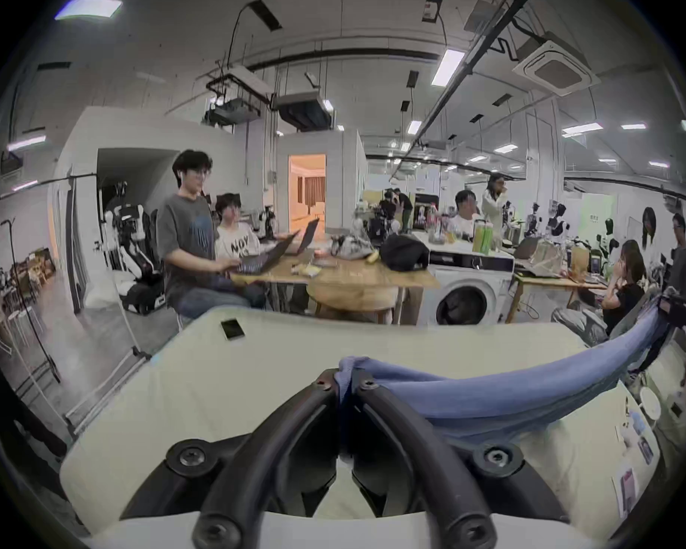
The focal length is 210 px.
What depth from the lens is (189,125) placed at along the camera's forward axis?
3005mm

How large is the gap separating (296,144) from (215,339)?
6.07 m

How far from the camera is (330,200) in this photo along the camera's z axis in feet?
18.87

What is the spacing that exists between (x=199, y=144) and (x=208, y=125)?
68.0cm

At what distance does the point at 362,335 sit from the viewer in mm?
811

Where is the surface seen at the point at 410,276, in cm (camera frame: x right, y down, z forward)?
(32.8, 0.8, 99.7)

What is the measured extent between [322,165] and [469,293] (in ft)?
18.65

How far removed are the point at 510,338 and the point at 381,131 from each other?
7.91 m

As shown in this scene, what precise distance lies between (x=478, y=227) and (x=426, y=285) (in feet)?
1.64

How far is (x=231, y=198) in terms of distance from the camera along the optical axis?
1.49 m

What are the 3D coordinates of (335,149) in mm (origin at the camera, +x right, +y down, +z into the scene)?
(-208, -3480, 5256)

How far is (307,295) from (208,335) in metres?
0.88

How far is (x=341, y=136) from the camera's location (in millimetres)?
5126

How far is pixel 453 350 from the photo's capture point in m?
0.71

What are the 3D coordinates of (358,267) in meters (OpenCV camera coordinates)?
(0.077, -0.035, 1.076)

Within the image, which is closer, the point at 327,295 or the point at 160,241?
the point at 160,241

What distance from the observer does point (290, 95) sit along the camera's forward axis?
3566 mm

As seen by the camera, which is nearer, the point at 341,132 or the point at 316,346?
the point at 316,346

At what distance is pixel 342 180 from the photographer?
557.1cm

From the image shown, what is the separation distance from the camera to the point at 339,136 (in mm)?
5120

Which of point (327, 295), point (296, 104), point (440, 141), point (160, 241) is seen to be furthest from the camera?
point (440, 141)

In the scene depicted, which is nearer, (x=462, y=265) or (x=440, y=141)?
(x=462, y=265)

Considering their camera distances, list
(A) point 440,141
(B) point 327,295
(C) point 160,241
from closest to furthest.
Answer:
(C) point 160,241, (B) point 327,295, (A) point 440,141
